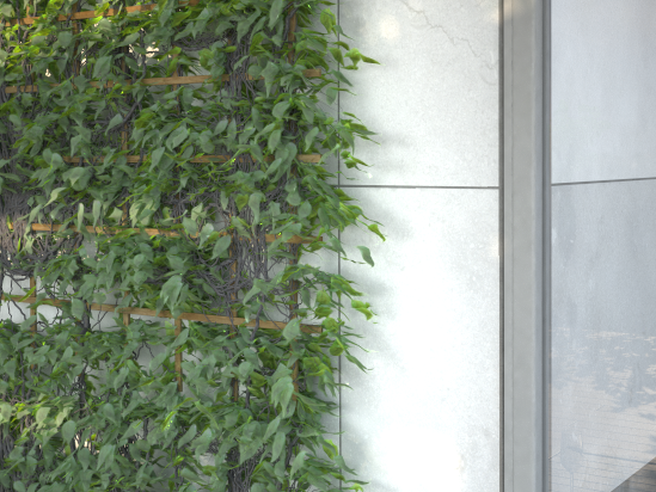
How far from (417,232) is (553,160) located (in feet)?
1.32

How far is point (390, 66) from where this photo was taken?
2681 millimetres

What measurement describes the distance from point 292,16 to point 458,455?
1178 millimetres

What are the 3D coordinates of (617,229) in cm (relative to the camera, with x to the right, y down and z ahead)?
(66, -4, 239)

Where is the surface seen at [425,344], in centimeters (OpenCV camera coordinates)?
(25, 25, 268)

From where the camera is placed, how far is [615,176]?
2385mm

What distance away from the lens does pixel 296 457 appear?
270 cm

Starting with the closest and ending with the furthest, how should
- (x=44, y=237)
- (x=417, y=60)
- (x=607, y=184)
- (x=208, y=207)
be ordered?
(x=607, y=184) < (x=417, y=60) < (x=208, y=207) < (x=44, y=237)

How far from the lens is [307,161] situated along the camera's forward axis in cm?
267

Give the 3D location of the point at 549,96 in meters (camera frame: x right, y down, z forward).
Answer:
(0.52, -0.35, 2.46)

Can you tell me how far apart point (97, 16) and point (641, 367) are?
1.80m

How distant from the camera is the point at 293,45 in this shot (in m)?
2.66

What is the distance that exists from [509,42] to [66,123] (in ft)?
4.51

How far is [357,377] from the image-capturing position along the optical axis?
9.21 ft

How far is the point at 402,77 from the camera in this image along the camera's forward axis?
2.66 meters

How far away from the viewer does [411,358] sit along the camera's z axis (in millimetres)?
2709

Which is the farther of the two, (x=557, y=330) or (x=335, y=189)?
(x=335, y=189)

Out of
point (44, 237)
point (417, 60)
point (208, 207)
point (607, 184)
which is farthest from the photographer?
point (44, 237)

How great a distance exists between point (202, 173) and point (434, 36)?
31.2 inches

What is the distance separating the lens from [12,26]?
324 cm

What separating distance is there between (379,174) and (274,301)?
1.38 feet

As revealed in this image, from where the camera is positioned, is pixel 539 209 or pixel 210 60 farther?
pixel 210 60

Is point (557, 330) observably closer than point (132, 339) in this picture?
Yes
